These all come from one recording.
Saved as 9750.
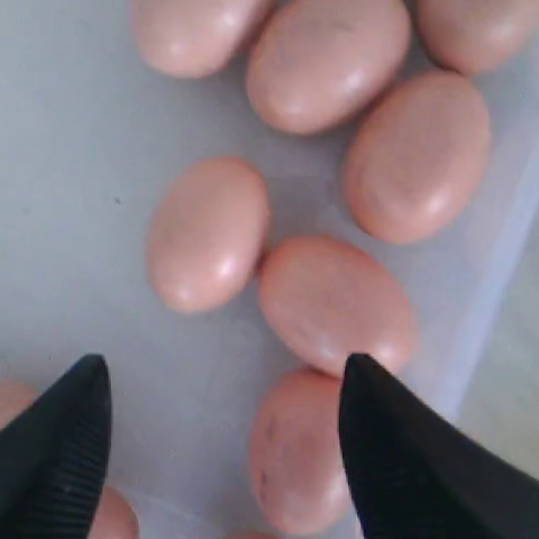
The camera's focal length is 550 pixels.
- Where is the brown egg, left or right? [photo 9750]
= right
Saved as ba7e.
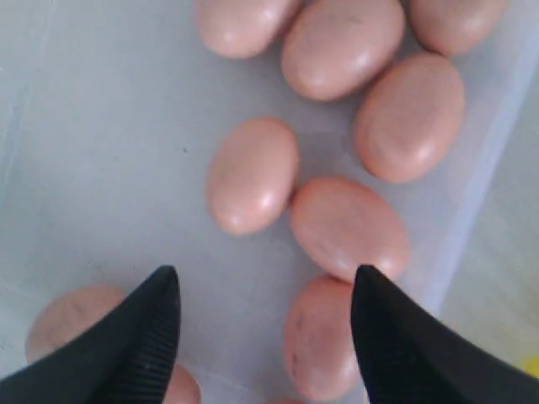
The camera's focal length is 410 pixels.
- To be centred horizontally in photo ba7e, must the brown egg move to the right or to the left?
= left
